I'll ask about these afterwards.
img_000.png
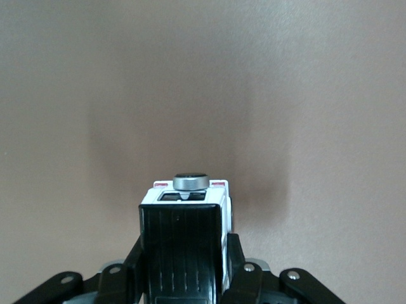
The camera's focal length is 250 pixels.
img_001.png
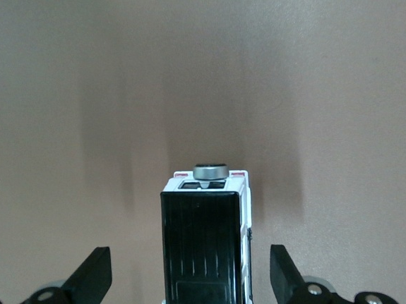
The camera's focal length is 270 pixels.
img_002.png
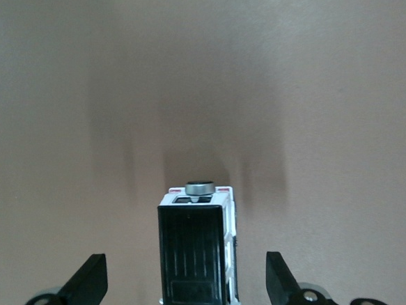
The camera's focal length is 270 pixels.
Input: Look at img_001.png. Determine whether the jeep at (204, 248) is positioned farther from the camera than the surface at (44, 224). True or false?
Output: false
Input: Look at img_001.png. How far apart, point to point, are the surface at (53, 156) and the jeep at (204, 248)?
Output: ~145 mm
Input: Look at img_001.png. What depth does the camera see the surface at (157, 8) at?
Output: ~195 mm
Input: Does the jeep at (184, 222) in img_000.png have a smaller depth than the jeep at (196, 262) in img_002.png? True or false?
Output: true
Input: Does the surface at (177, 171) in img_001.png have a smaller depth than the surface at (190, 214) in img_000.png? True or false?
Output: false
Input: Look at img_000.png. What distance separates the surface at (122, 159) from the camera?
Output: ~182 mm
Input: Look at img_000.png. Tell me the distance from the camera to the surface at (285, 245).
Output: ~169 mm
